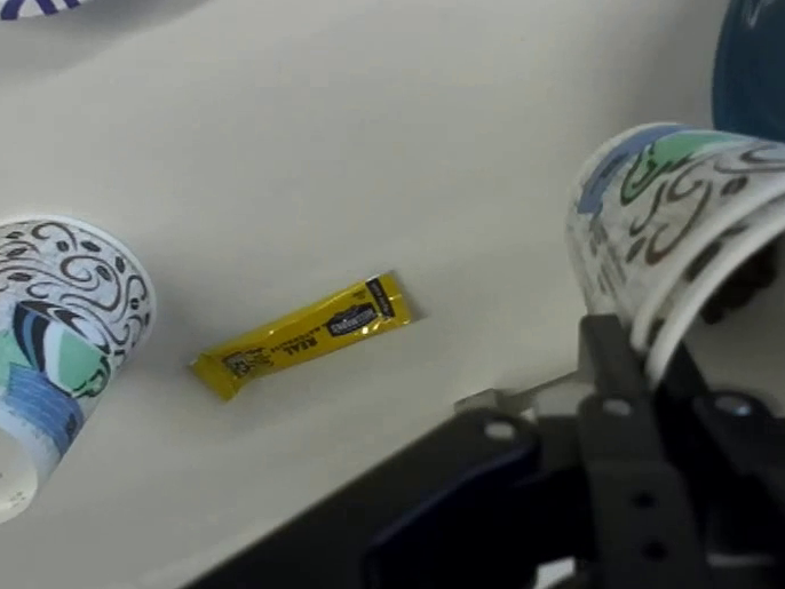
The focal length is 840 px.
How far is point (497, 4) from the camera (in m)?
0.343
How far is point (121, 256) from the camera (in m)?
0.378
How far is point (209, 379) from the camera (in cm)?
41.6
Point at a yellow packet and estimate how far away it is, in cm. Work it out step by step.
Pixel: (365, 310)
Edge pixels: (203, 380), (403, 295)
Span in the image = sqrt((403 - 203)^2 + (380 - 295)^2) = 217 px
True span: about 10.9 cm
Distance from the camera = focal length * true span / span in the image = 840 * 10.9 / 217 = 42.2 cm
